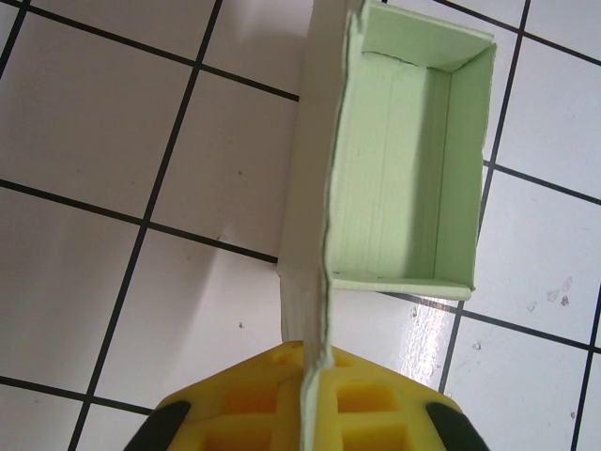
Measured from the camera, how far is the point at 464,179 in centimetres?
22.0

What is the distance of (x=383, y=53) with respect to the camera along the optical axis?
232mm

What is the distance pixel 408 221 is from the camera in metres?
0.23

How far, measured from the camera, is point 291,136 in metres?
0.23

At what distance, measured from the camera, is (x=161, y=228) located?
0.699ft

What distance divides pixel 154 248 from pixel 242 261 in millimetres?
51

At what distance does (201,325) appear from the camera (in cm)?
21.2

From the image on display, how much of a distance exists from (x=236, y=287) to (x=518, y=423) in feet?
0.66

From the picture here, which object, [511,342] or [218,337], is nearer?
[218,337]

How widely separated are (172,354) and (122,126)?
0.13 meters

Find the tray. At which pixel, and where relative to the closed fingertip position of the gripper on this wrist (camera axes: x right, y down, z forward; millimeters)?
(405, 179), offset (66, -64, 140)

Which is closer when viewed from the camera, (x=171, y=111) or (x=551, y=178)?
(x=171, y=111)

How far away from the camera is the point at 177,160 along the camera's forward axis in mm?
217

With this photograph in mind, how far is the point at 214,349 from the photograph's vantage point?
0.697 feet

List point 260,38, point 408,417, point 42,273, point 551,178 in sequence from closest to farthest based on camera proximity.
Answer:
point 408,417 → point 42,273 → point 260,38 → point 551,178

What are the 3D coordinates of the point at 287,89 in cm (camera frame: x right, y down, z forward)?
(-0.7, -8.6, 23.0)

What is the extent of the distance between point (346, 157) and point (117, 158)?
0.439 ft

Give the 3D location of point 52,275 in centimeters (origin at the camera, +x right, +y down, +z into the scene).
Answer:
(-13.6, 2.6, 20.2)
